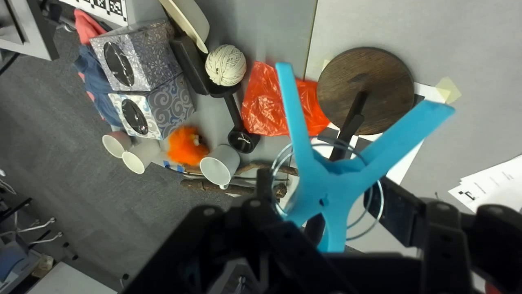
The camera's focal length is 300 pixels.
Would you say the twine ball is narrower than 5.9 centimetres? (yes/no)
Answer:
no
What displacement of the twine ball located at (225, 64), in camera-frame left/right, up/down and forward/back, would make it coincide with the orange-red bag located at (263, 115)? Use centimeters.
Answer:
7.4 right, 9.1 down, 7.5 forward
